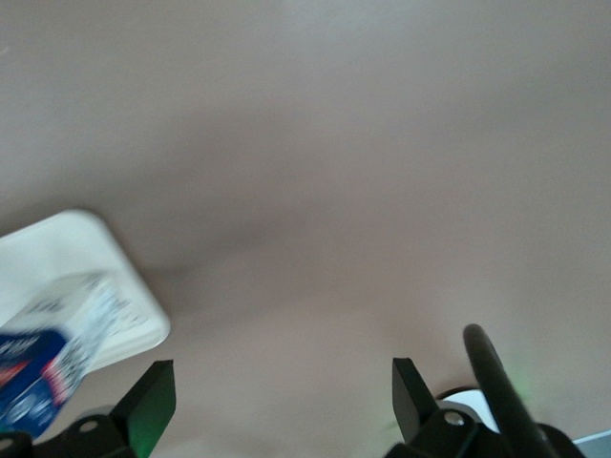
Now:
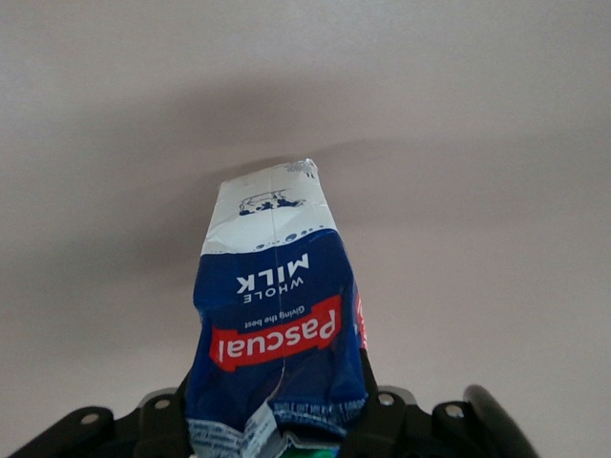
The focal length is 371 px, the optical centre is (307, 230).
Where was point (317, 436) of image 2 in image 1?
moved
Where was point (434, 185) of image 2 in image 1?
[577, 77]
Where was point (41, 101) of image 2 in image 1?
[279, 47]
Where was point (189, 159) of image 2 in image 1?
[387, 81]
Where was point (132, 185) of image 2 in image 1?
[341, 110]
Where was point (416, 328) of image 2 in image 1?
[560, 212]
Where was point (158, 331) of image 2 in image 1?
[350, 244]
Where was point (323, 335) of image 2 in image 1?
moved
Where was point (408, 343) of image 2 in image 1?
[552, 228]
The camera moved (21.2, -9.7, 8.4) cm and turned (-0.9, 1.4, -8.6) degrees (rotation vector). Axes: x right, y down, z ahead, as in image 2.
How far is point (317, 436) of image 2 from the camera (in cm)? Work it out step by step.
Match in image 1: it moved, so can't triangulate
Estimated depth ≈ 10.7 cm
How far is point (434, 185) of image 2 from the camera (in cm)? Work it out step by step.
Match in image 1: (577, 77)
Lens distortion: small
Corrected for the turn = (577, 77) rotated by (0.9, -1.4, 8.6) degrees = (585, 114)
Disparity in x = 585 - 434 = 151 px
Pixels from centre = 585 - 307 = 278 px
Depth = (focal length × move right - pixels from centre × move ahead) / disparity = (371 × 21.2 - 278 × 8.4) / 151 = (7865.2 - 2335.2) / 151 = 5530 / 151 = 36.6 cm
